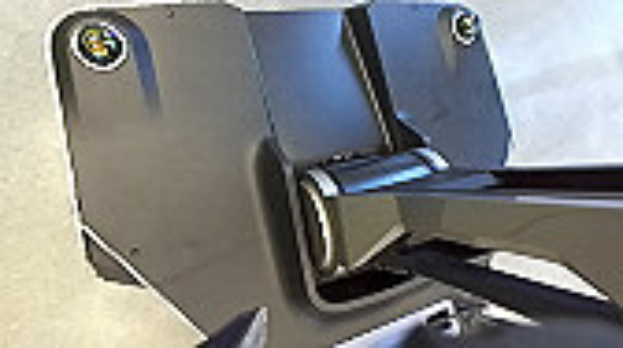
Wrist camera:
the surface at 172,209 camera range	380 mm.
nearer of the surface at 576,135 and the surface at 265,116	The surface at 265,116.
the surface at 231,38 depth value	432 mm.
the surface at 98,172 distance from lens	363 mm.
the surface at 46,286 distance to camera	605 mm.
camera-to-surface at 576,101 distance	1122 mm.
